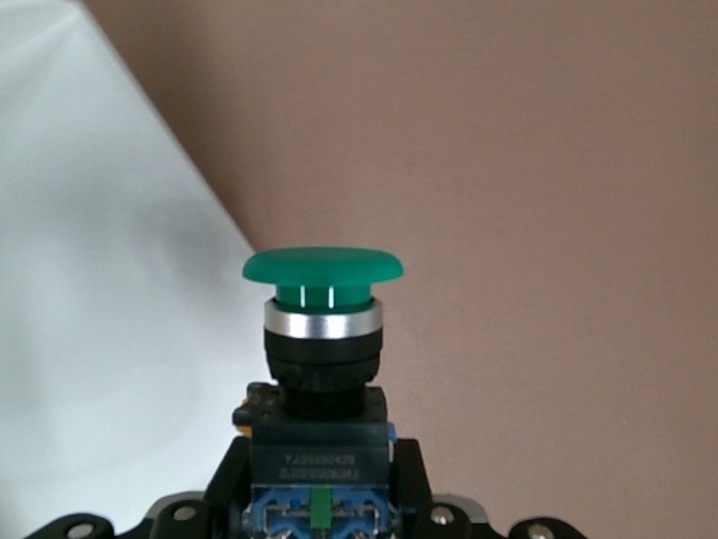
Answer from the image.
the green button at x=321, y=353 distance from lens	127 millimetres
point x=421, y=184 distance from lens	369 millimetres
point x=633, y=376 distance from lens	396 millimetres
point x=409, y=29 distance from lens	363 millimetres
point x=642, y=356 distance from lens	396 millimetres
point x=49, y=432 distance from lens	281 millimetres
